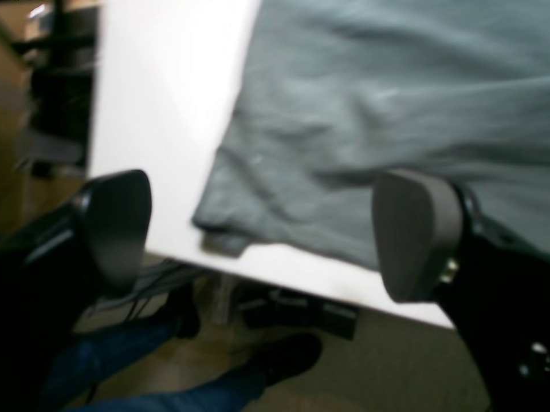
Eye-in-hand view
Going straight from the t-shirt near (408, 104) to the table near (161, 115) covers 180 mm.
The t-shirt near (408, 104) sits 176 mm from the camera.
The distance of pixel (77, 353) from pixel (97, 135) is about 638 mm.
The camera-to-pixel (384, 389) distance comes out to 911 mm.
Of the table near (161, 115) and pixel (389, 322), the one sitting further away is pixel (389, 322).
